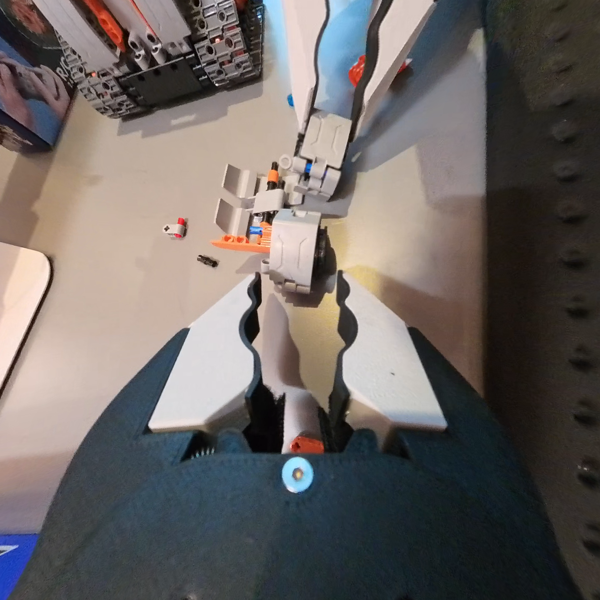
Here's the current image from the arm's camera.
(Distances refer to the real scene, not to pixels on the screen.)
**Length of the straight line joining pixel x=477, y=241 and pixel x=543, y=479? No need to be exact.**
12 centimeters

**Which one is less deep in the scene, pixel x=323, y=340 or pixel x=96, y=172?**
pixel x=323, y=340

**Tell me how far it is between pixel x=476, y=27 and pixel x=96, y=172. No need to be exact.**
34 centimeters

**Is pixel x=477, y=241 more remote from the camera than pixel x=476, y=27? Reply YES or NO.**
NO

